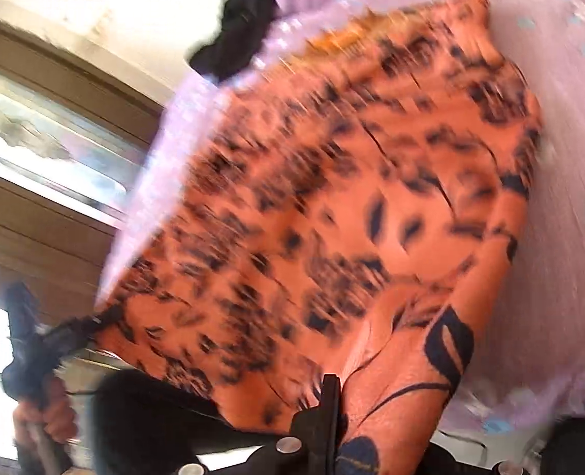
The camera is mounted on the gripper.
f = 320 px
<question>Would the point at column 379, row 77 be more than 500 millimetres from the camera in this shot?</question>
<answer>no</answer>
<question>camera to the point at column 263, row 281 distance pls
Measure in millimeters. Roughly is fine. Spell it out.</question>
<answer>two hundred eighty-nine millimetres</answer>
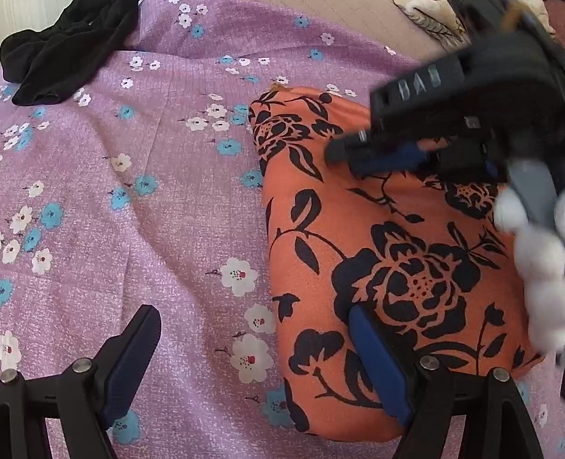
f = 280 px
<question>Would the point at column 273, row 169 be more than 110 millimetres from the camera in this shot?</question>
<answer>yes</answer>
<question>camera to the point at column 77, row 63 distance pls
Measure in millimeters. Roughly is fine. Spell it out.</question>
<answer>two hundred eighty-eight millimetres</answer>
